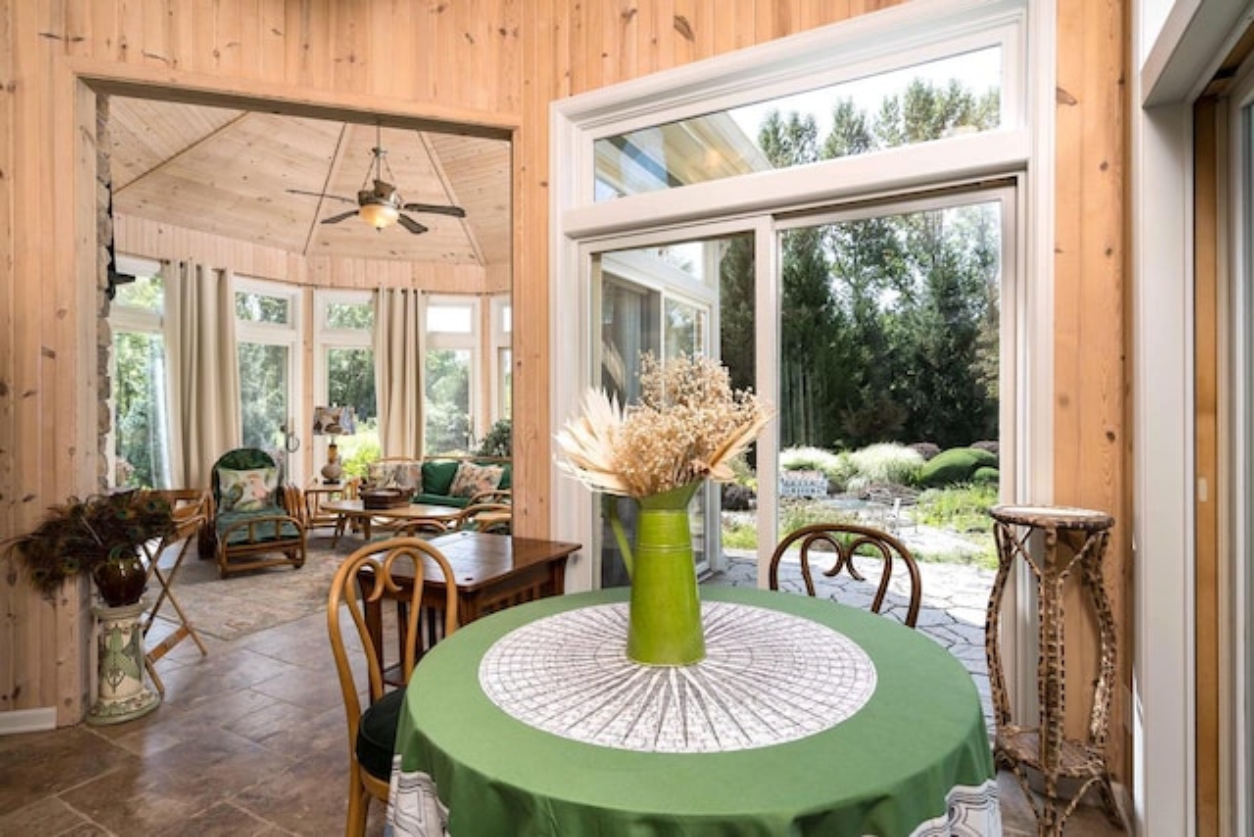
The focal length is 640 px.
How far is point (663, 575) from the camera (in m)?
1.295
